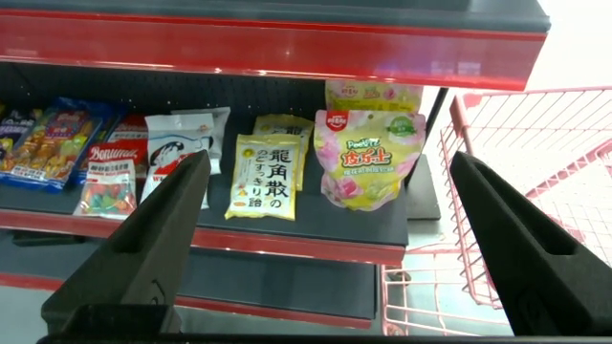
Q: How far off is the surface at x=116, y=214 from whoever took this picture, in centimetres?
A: 59.8
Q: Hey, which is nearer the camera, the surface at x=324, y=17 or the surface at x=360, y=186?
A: surface at x=324, y=17
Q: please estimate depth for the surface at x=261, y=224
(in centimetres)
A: 59.3
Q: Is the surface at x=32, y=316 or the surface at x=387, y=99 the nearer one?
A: surface at x=387, y=99
